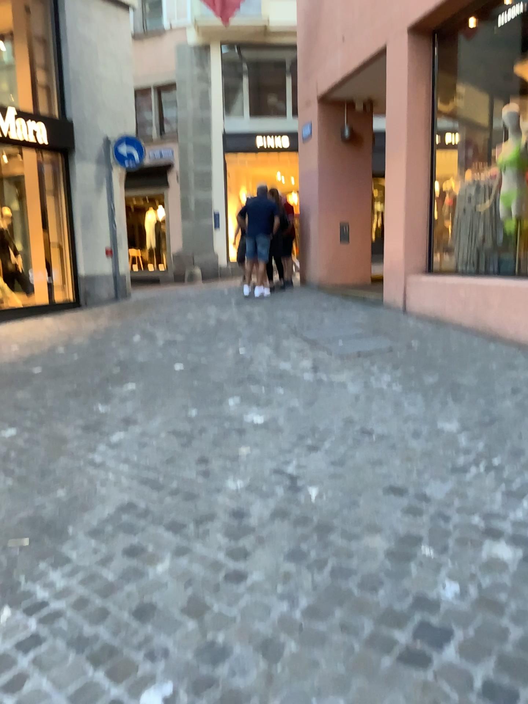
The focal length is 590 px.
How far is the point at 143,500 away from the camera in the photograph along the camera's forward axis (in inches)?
111

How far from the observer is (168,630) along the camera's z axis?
1868 mm

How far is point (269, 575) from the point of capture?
6.93 ft

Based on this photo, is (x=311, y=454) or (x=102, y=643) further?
(x=311, y=454)

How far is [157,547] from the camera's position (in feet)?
7.79

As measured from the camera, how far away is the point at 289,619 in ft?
6.13

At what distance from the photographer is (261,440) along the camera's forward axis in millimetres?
3453

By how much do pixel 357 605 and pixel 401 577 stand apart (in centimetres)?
21

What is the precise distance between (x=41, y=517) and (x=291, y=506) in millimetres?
1190

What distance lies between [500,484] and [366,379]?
2.03 metres

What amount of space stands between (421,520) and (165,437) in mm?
1800

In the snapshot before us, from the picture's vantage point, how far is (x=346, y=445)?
3242 mm

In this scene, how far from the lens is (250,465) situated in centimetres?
311

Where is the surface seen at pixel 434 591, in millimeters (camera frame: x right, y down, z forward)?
(563, 810, 1921)

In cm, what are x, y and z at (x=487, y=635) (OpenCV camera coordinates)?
(65, 85, 171)

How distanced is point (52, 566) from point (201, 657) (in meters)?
0.88

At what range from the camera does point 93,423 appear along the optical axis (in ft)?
13.3

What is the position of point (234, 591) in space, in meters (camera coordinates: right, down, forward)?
(-0.10, 0.86, 2.04)

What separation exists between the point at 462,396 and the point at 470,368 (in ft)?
2.63
